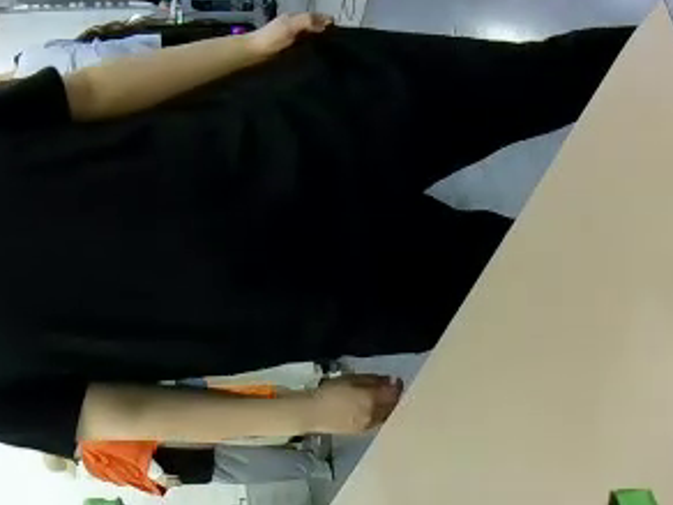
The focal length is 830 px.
Distance from the spot at pixel (x=314, y=63) to the table at pixel (x=630, y=333)?
(A) 19.5 centimeters
(B) 11.4 centimeters
(C) 56.7 centimeters
(D) 33.3 centimeters

C

Distance of the spot at pixel (x=21, y=185) from the lens?
(A) 117.4 centimeters
(B) 81.1 centimeters

B

What's the spatial distance between the spot at pixel (x=1, y=174) and the spot at pixel (x=21, y=185)?

2.6 centimeters

Compute the depth of the spot at pixel (x=17, y=261) in camera coordinates.
(A) 80.9 centimeters
(B) 45.0 centimeters

A

Estimate depth: the table at pixel (x=630, y=333).
(A) 10.6 centimeters
(B) 21.5 centimeters
(C) 43.7 centimeters

C

The spot at pixel (x=266, y=181) from the spot at pixel (x=17, y=261), distance?
(A) 26.8 centimeters
(B) 13.7 centimeters

A

How far is the spot at pixel (x=74, y=273) to the spot at pixel (x=538, y=236)?
(A) 33.9 centimeters
(B) 70.3 centimeters
(C) 48.8 centimeters

C

